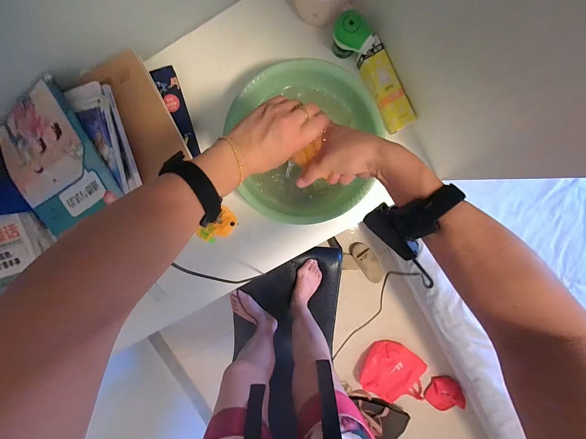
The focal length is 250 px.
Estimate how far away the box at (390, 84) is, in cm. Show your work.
Edges: (365, 42), (405, 126)
True size ≈ 18.8 cm
Size in pixels = sqrt((405 - 365)^2 + (126 - 42)^2) = 93 px
Depth = focal length * true size / size in pixels = 250 * 18.8 / 93 = 50.5 cm
